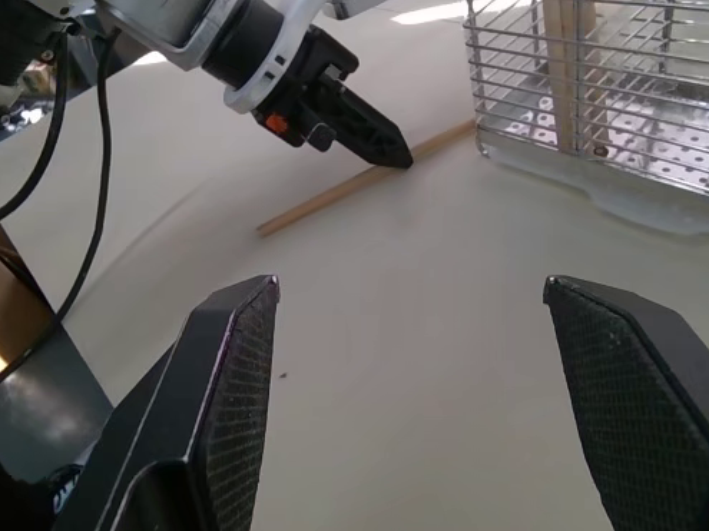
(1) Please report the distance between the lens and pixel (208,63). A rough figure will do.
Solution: 30 centimeters, roughly.
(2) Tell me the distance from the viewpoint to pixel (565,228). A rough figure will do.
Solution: I'd estimate 29 centimeters.
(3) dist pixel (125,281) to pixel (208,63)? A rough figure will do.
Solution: The distance is about 15 centimeters.
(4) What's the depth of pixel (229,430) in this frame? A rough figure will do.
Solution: I'd say 7 centimeters.
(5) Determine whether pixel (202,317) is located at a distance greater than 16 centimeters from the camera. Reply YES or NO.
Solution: NO
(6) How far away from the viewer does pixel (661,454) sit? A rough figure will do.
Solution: It's 7 centimeters away.
